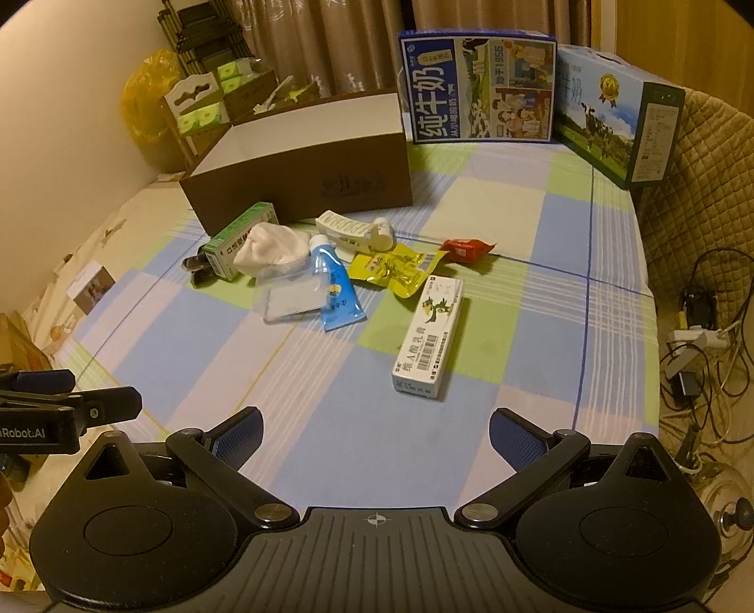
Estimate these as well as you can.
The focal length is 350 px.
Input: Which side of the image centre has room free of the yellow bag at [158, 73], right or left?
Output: Right
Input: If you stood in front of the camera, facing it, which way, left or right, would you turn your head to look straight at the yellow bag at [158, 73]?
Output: Right
